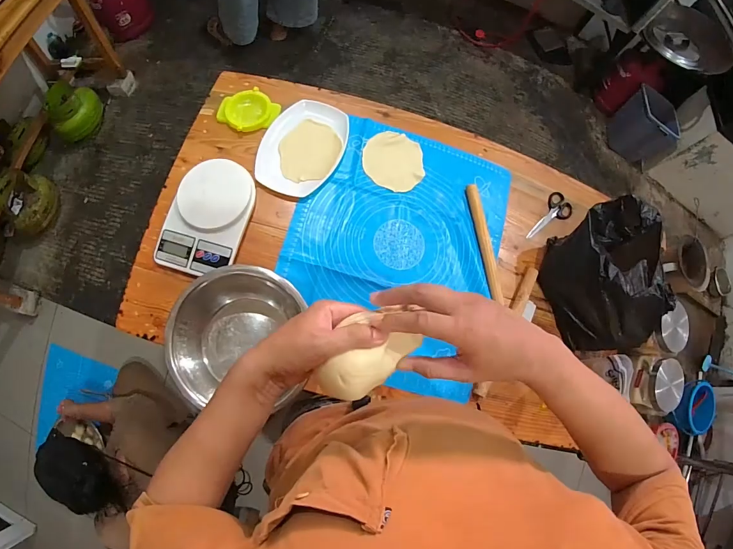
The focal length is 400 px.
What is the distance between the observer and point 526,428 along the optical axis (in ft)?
2.239

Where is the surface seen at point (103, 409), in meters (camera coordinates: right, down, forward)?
(-0.828, 0.410, 0.981)

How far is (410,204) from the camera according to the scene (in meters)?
0.726

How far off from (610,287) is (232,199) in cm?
67.6

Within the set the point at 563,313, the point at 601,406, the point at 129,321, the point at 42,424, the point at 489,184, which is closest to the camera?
the point at 601,406

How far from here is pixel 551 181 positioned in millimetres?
791

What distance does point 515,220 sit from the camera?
76.3cm

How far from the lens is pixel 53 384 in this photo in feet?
3.884

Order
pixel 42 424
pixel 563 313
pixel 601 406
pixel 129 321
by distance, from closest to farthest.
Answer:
pixel 601 406 < pixel 129 321 < pixel 563 313 < pixel 42 424

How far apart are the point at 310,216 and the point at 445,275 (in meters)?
0.266

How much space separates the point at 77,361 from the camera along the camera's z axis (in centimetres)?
122.9

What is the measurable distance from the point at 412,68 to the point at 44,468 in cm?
207.4

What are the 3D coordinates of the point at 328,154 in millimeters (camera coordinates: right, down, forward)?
(-70, -228, 721)

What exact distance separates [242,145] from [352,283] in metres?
0.344

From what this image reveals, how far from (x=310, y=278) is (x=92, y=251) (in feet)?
3.882

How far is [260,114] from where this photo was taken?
716 millimetres

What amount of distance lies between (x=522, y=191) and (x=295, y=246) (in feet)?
1.587

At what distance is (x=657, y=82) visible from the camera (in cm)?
147.1

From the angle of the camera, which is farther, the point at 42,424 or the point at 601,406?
the point at 42,424

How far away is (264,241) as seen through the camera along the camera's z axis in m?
0.683

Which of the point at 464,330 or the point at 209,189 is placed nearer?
the point at 464,330

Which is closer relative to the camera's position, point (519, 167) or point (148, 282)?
point (148, 282)

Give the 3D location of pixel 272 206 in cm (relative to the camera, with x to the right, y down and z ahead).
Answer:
(-16.9, -12.5, 69.3)
